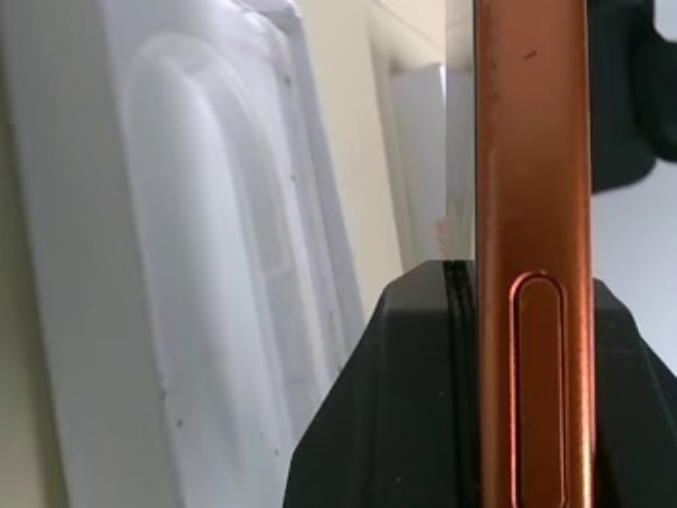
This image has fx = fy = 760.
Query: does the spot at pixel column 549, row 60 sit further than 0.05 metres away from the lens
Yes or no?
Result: yes
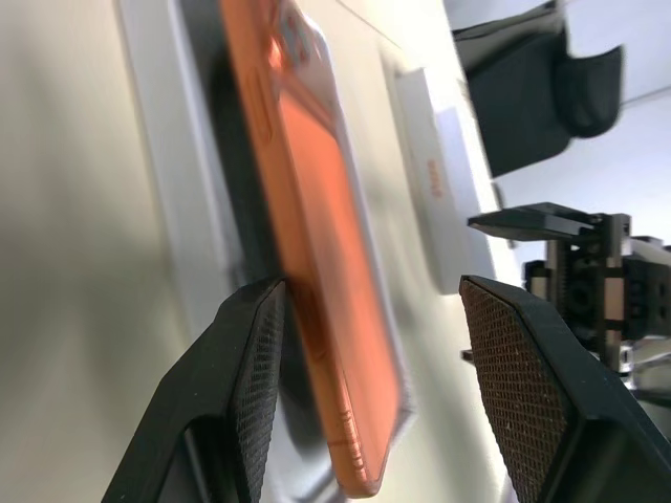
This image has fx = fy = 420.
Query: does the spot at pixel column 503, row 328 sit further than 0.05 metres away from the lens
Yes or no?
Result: yes
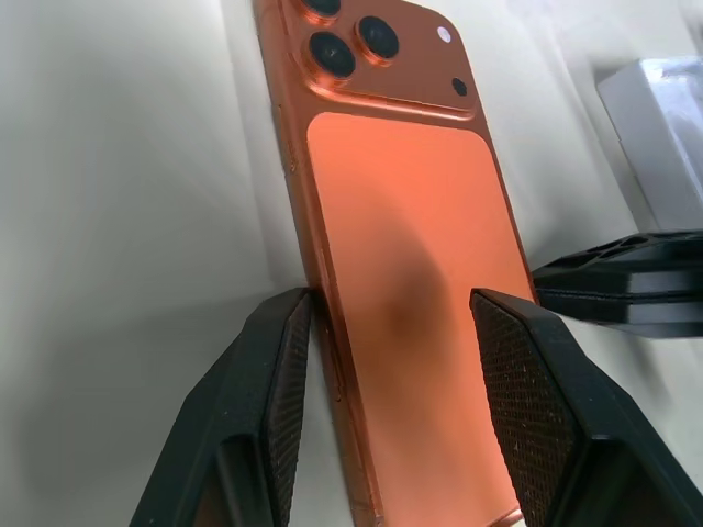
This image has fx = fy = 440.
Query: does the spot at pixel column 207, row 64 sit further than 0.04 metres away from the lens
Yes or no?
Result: yes
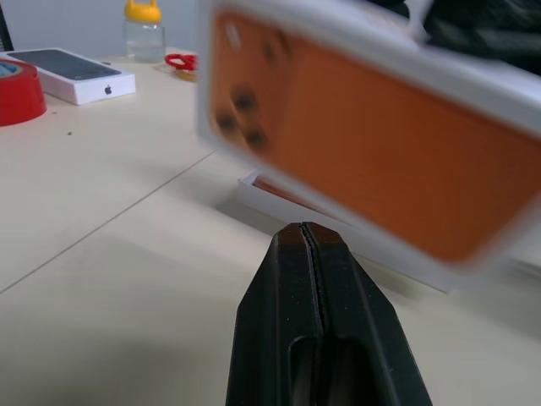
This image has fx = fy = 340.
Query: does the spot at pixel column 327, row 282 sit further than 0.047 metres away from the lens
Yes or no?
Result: yes
